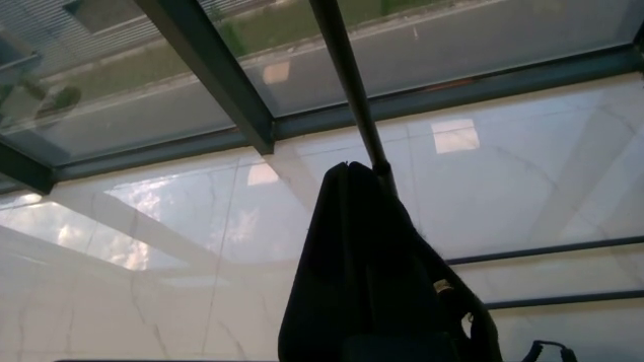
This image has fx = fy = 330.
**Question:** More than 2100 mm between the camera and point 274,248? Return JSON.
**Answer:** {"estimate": false}

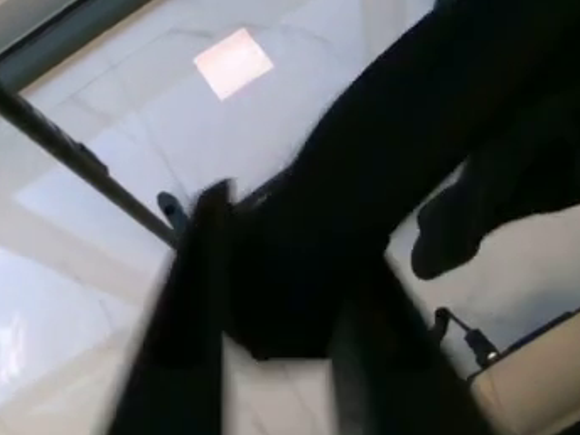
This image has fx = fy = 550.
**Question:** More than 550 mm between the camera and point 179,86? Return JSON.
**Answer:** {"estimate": true}

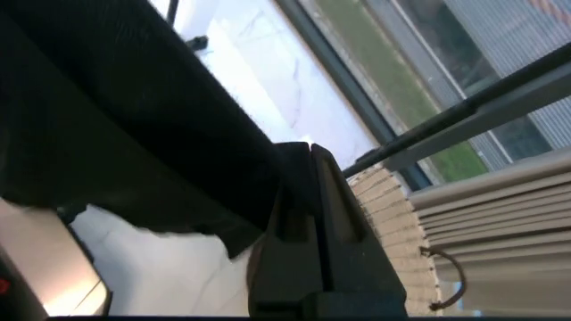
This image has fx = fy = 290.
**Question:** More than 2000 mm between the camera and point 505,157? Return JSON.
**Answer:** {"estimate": false}

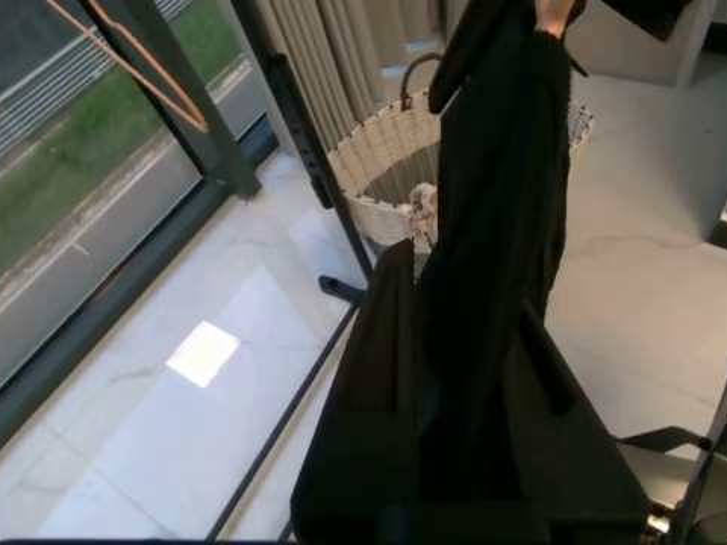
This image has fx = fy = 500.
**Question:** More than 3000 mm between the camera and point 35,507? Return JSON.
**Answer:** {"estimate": false}

